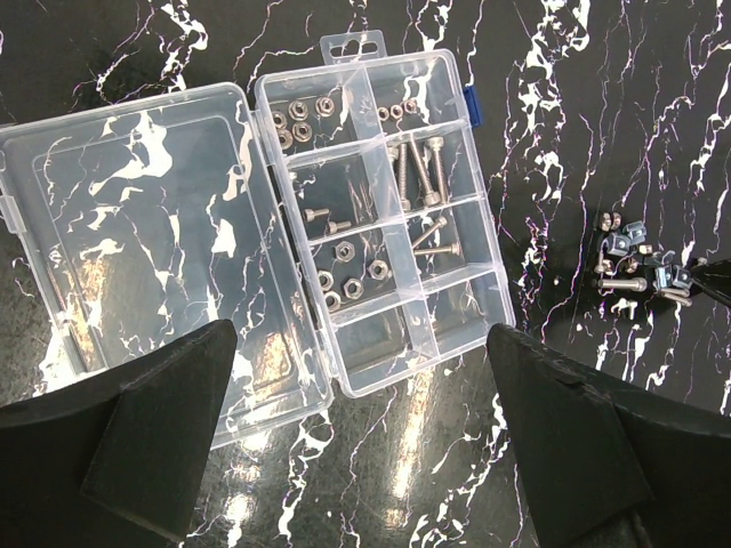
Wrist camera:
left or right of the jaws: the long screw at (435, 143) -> Right.
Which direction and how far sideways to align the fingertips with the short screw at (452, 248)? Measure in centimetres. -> 6.6 centimetres right.
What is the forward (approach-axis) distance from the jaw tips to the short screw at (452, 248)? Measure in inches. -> 6.1 inches.
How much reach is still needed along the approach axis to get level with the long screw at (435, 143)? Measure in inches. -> 7.8 inches.
